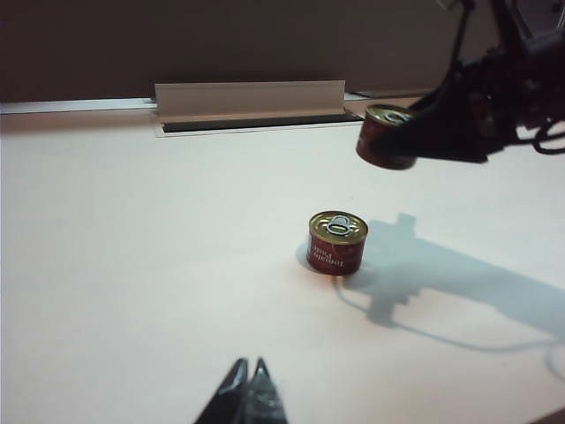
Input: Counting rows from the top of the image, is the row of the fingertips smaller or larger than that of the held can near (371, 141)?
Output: The row number is larger for the fingertips.
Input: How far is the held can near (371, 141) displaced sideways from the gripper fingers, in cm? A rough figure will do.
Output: Estimate: 7 centimetres right.
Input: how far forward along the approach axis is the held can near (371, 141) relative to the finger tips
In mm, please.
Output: The held can near (371, 141): 244 millimetres.
